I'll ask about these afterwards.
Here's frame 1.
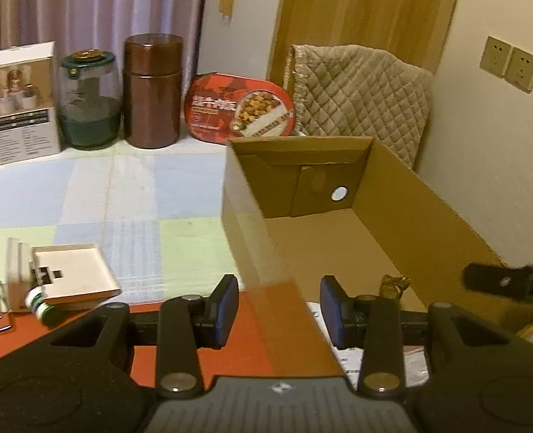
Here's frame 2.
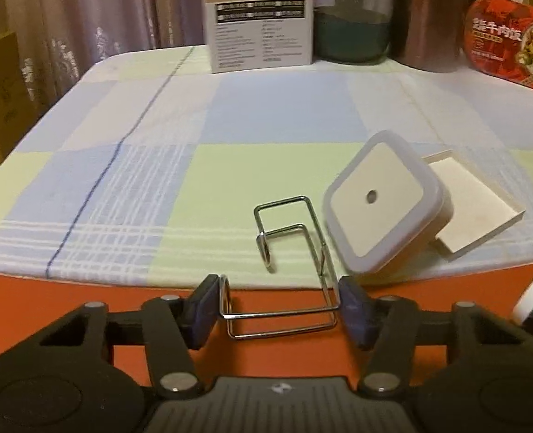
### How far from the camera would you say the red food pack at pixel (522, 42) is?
36.8 centimetres

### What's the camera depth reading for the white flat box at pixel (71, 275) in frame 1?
34.2 centimetres

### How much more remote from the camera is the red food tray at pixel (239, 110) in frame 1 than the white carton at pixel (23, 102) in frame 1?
16.1 centimetres

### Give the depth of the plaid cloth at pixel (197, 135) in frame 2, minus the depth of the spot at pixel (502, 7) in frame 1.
-29.2 centimetres

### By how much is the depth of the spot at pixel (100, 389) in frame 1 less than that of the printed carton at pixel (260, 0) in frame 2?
29.4 centimetres

